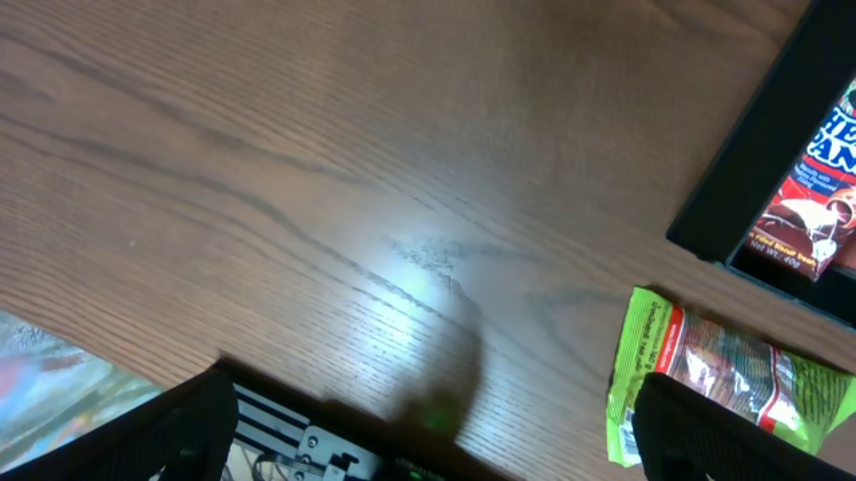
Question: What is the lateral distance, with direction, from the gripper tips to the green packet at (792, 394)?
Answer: right by 24.5 cm

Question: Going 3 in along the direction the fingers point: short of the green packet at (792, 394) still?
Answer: yes

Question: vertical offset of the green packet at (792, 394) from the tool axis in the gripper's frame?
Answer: down by 14.9 cm

